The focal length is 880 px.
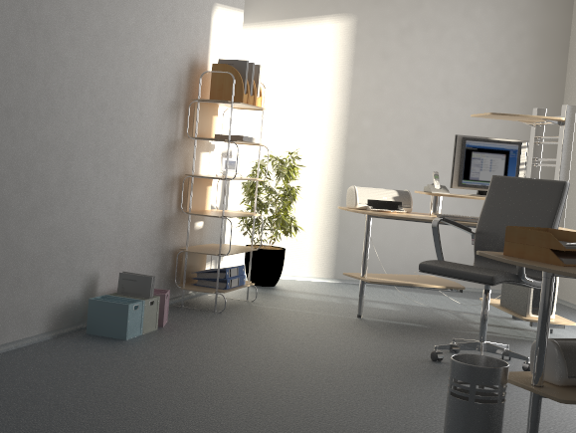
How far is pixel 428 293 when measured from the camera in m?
7.59

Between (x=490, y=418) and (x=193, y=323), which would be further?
(x=193, y=323)

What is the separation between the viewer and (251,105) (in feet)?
19.3

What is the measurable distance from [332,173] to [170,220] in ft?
7.29

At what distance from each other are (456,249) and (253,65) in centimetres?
289

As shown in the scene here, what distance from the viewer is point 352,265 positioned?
779cm

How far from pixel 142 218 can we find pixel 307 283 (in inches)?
94.3

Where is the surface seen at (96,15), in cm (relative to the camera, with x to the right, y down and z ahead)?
(-103, -108, 473)

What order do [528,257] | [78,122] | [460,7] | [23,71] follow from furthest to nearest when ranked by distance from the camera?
[460,7] → [78,122] → [23,71] → [528,257]

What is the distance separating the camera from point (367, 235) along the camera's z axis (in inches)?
236

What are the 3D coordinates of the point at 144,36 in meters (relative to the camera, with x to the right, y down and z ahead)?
(-0.86, -1.08, 5.26)

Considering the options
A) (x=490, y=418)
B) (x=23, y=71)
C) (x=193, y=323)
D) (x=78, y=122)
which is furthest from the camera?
(x=193, y=323)

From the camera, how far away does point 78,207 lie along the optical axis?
4757mm

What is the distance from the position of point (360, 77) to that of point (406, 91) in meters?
0.43

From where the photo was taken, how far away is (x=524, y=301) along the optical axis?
5864 mm

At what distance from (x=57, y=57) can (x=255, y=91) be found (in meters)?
1.91

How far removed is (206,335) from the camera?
500 cm

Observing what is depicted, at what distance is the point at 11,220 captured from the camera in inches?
166

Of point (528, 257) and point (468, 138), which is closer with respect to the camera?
point (528, 257)

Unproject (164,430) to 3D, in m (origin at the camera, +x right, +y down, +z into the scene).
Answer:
(-0.46, 0.79, 3.26)

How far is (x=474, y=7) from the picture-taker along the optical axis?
306 inches

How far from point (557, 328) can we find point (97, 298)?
11.0ft
